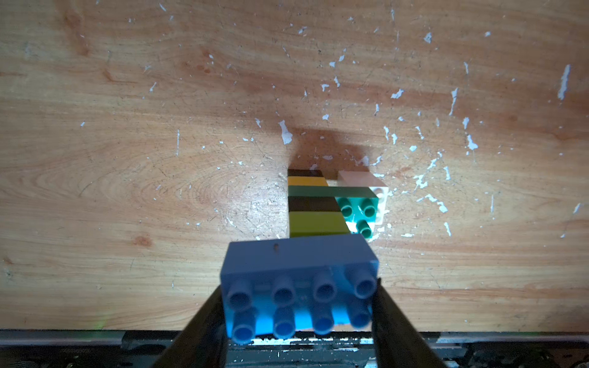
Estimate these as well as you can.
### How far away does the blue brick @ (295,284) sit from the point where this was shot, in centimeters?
8.1 cm

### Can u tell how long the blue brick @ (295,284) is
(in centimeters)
5.9 cm

